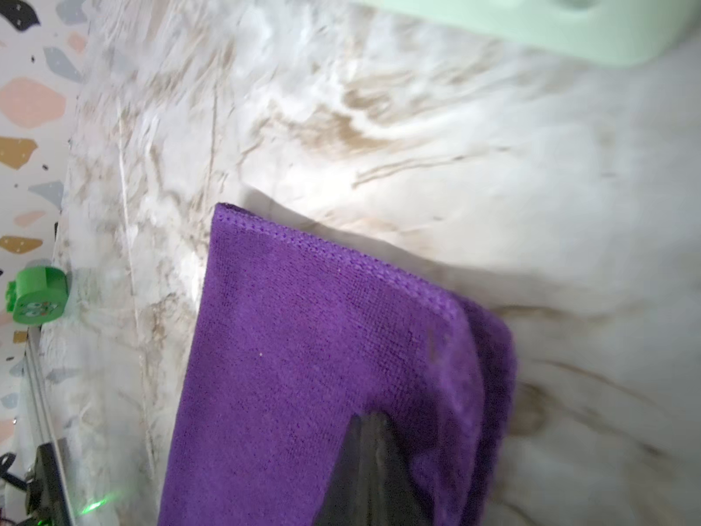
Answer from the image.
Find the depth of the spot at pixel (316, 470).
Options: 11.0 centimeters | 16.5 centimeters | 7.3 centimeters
11.0 centimeters
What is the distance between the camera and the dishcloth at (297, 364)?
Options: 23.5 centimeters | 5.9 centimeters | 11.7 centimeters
11.7 centimeters
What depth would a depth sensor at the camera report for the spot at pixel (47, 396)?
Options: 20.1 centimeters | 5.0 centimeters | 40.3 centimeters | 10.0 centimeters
40.3 centimeters
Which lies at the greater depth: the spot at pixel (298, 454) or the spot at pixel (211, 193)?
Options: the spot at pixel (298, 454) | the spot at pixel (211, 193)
the spot at pixel (211, 193)
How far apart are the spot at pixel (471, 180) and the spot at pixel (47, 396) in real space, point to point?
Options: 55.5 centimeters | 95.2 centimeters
55.5 centimeters
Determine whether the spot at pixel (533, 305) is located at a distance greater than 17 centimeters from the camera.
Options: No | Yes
No
